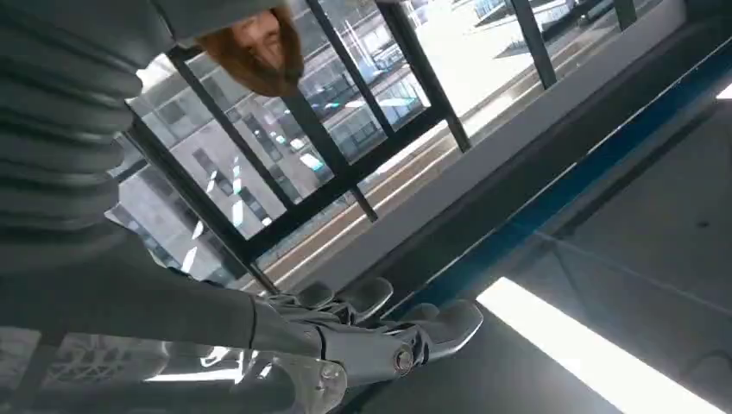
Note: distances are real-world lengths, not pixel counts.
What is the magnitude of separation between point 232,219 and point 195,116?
0.911 meters

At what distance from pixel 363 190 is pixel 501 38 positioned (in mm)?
1573

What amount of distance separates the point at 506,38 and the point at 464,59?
0.340m

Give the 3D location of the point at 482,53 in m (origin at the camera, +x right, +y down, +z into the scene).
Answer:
(0.874, -1.174, 2.798)

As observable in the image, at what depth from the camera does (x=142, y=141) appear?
306.8cm

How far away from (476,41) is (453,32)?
7.46 inches

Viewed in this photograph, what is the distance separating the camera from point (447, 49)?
9.155ft

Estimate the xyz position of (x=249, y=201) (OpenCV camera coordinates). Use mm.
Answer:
(-1003, -70, 3205)

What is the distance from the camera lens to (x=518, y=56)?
2.806 metres

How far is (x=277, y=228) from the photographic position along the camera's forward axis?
10.553 feet

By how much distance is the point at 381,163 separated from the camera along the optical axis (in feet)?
10.169

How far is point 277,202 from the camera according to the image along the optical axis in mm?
3215

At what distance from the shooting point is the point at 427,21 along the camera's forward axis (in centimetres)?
274.7

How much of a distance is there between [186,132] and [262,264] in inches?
50.51

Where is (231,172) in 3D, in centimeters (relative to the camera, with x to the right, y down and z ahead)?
(-114.2, -31.7, 315.3)

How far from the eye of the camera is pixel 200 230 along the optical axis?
3.210m

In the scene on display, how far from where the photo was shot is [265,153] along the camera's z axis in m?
3.131

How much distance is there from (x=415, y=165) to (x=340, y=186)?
0.652 meters
